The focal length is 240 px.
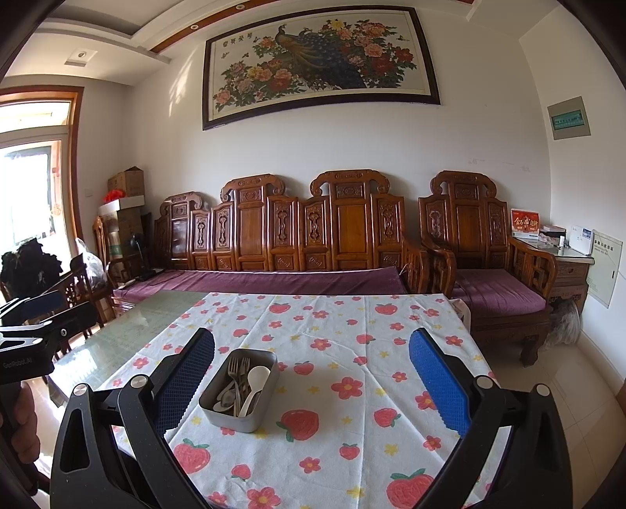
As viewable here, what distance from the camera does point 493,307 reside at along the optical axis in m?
0.851

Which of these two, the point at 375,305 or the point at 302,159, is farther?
the point at 302,159

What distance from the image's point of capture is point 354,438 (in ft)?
1.142

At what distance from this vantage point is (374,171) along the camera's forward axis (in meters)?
1.445

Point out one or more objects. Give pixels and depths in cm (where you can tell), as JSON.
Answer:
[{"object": "armchair", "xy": [488, 255], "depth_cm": 130.7}, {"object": "grey metal tin", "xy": [231, 416]}, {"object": "flowered tablecloth", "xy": [352, 324], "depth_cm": 73.4}, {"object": "white plastic spoon", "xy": [256, 377], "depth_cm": 49.3}]

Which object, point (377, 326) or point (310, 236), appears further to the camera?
point (310, 236)

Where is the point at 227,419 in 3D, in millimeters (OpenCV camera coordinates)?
(-155, 286, 358)

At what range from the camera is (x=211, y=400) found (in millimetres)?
419

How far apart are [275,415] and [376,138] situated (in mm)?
1600

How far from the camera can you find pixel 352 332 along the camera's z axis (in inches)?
27.10

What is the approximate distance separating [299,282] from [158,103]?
2.228 metres

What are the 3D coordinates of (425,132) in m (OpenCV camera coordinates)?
(0.772, -0.892, 1.320)

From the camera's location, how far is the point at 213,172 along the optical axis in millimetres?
1712

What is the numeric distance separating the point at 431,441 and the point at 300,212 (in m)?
1.480

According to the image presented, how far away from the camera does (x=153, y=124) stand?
1.682 m

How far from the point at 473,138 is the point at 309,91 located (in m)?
1.203

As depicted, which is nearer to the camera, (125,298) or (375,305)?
(375,305)

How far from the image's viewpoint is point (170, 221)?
1.857 m
